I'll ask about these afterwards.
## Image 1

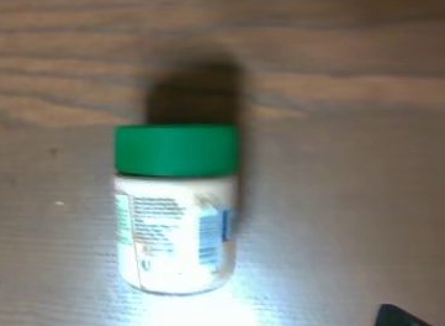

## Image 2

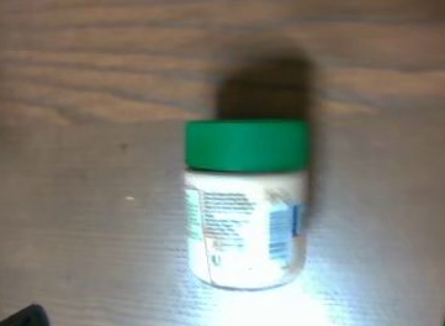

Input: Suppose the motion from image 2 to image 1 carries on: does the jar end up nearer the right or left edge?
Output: left
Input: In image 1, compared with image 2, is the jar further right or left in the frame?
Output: left
